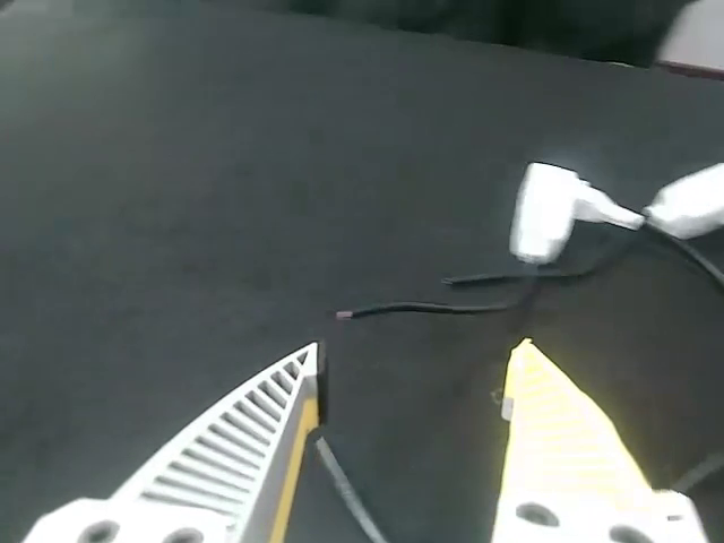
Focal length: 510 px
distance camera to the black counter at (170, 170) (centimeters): 32.1
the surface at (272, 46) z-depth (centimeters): 39.9
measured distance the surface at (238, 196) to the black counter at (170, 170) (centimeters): 5.0
